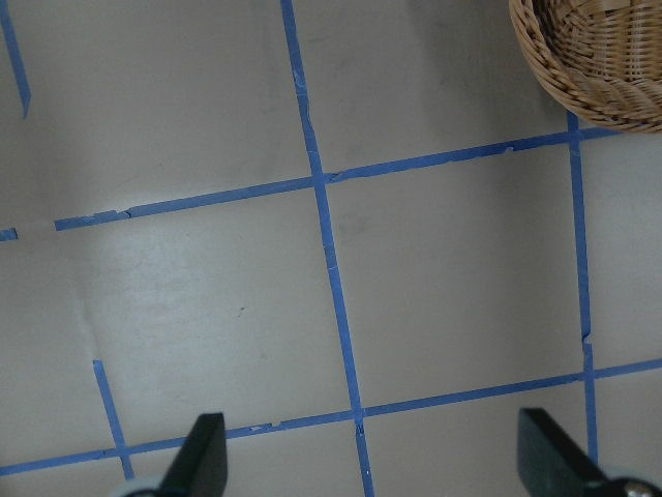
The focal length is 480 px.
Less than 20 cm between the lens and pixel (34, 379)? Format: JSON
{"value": false}

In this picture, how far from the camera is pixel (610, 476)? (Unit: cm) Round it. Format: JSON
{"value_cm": 51}

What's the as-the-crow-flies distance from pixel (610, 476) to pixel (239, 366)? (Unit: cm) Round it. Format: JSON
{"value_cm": 41}

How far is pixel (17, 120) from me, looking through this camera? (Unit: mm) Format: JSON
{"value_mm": 429}

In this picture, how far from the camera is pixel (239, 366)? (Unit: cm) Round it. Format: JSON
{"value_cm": 48}

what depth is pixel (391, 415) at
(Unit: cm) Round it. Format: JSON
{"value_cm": 49}

